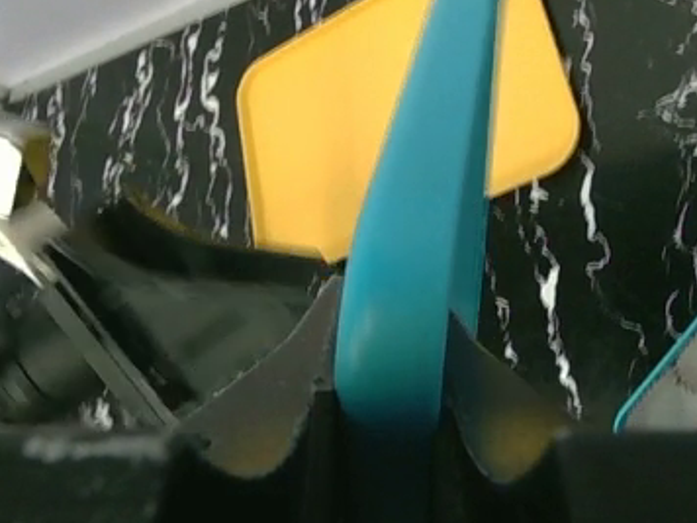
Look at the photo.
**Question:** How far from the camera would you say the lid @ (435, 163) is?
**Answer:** 10.6 centimetres

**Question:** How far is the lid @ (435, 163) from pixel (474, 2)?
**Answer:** 5.2 centimetres

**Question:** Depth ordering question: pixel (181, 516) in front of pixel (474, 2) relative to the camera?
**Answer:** Yes

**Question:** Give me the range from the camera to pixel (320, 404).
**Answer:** 8.6 centimetres

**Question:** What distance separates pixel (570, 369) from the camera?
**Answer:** 52.1 centimetres

